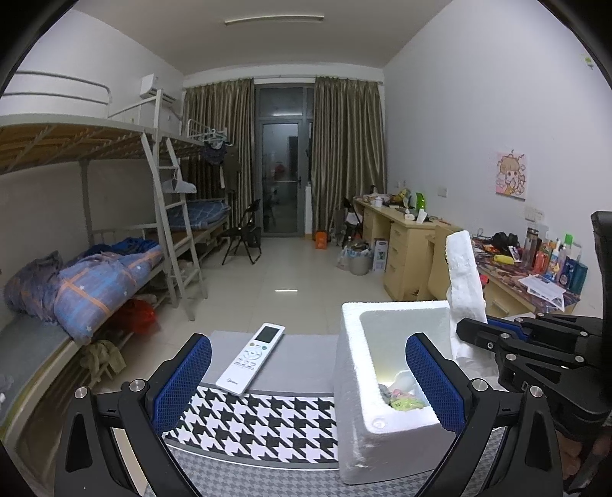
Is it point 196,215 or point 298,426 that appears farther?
point 196,215

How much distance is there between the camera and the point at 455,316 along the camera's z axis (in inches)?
6.42

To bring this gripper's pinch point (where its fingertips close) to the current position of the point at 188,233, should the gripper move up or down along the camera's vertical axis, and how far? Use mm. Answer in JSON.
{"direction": "up", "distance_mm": 311}

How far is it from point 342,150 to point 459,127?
81.51 inches

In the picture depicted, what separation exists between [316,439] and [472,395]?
272mm

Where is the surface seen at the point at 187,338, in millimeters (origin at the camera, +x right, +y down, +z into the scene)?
(-864, 517, 1477)

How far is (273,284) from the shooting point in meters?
2.336

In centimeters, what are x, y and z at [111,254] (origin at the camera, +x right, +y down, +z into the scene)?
(-147.2, -8.7, 131.8)

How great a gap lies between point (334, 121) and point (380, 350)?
3.708 m

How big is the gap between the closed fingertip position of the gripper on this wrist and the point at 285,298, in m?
1.985

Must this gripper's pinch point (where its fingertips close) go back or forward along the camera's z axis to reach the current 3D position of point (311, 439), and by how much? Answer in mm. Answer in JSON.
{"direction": "forward", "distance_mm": 125}

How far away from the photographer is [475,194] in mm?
1481

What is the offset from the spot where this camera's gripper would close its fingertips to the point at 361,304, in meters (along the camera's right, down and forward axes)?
(0.067, 0.012, 0.154)

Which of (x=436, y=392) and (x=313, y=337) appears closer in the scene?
(x=436, y=392)

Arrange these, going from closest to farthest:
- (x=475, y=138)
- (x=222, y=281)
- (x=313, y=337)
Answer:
(x=313, y=337)
(x=475, y=138)
(x=222, y=281)

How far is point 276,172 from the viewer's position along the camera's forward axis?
360.3 centimetres

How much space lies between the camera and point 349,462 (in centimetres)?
16.3

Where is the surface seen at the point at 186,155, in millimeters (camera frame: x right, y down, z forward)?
(-1711, -1575, 2751)

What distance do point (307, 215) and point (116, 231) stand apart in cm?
280.3

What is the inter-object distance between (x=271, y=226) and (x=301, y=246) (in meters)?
0.776

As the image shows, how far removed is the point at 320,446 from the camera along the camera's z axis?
24.4cm

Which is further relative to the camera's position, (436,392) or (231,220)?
(231,220)

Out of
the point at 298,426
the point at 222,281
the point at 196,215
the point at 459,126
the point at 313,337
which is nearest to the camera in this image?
the point at 298,426

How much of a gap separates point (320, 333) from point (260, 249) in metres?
1.967

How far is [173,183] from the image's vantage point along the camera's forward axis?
63.42 inches

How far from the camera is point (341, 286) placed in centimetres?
232.4

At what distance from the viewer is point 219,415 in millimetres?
278
